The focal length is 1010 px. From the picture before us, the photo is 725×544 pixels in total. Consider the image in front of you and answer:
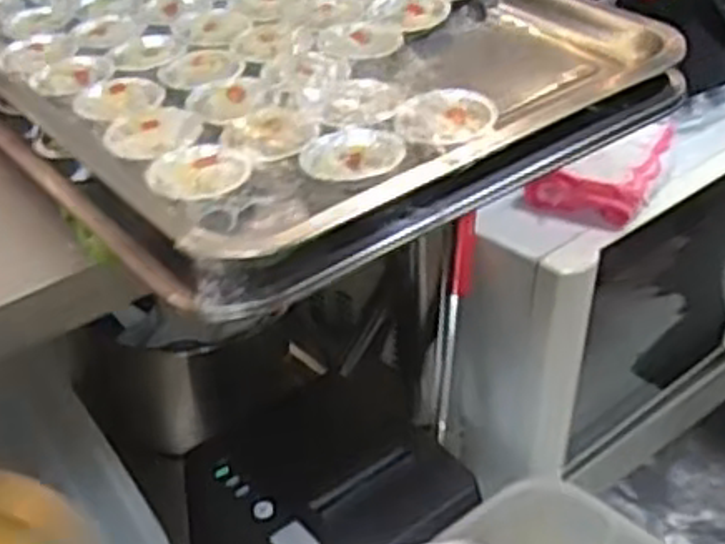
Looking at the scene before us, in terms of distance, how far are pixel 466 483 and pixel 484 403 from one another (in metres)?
0.194

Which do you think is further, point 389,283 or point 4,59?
point 389,283

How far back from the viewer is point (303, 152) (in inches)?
21.06

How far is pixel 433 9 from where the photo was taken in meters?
0.686

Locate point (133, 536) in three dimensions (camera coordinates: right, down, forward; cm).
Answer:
(-15.3, 17.7, 66.9)

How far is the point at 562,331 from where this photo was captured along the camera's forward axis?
82.3 cm

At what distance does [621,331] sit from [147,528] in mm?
1943

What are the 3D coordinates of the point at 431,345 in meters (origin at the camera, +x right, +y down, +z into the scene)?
(0.054, 0.058, 0.818)

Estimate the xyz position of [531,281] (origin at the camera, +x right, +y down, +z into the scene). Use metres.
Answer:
(0.128, 0.008, 0.786)

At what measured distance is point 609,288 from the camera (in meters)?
2.439

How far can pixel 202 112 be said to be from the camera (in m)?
0.579

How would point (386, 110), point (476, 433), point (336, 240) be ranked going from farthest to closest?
1. point (476, 433)
2. point (386, 110)
3. point (336, 240)

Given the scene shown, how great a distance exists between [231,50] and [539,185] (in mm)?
296

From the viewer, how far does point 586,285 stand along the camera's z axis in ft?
2.664

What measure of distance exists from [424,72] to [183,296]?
0.717 feet

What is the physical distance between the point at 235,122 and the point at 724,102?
0.590 meters

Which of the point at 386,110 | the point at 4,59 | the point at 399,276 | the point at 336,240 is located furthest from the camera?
the point at 399,276

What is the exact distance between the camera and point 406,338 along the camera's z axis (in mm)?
834

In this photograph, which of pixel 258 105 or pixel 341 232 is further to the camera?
pixel 258 105

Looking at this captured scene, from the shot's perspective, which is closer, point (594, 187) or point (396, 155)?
point (396, 155)

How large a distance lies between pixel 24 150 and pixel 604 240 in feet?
1.477

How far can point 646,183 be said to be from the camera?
0.835 metres

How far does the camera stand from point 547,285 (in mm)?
774
